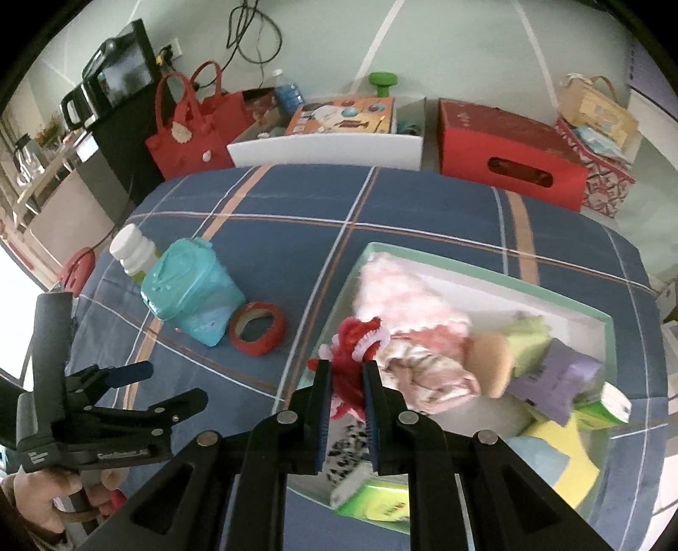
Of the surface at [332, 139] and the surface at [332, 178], the surface at [332, 178] is lower.
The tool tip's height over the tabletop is 10 cm.
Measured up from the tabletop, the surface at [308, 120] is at 3 cm.
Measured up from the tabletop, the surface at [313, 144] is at 2 cm.
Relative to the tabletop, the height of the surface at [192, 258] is 8 cm.
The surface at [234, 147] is 3 cm above the tabletop.
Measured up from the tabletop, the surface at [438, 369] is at 6 cm.
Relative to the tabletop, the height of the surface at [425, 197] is 0 cm.
